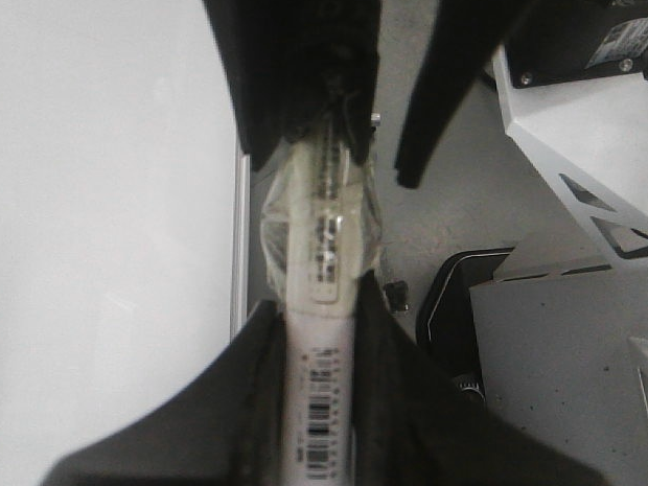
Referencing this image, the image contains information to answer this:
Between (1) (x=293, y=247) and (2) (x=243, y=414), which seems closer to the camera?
(2) (x=243, y=414)

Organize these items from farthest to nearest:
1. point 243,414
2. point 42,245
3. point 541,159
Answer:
point 541,159
point 42,245
point 243,414

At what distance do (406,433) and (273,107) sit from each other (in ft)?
0.230

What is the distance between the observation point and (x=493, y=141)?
1114mm

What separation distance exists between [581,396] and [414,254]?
0.518m

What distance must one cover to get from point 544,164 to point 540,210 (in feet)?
2.318

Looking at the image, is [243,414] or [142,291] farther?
[142,291]

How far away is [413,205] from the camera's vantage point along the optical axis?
1.100 metres

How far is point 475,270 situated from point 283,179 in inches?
33.73

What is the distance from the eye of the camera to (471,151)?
1113mm

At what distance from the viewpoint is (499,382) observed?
0.773 meters

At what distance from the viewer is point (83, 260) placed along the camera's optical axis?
0.343 metres

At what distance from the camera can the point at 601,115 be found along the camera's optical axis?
381mm

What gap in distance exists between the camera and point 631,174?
1.222 feet

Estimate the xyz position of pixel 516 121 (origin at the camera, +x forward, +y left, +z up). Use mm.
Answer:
(383, -144, 90)

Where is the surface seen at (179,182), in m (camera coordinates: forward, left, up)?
(0.419, 0.118, 0.050)

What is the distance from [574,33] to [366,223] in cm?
28.1

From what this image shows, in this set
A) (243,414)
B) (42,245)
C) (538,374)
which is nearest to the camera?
(243,414)

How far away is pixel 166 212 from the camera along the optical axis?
1.328 ft

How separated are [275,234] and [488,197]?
1.039m

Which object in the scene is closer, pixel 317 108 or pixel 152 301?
pixel 317 108

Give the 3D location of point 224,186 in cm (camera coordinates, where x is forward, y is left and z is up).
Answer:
(46.3, 9.0, 5.1)

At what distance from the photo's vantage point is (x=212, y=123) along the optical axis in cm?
46.6
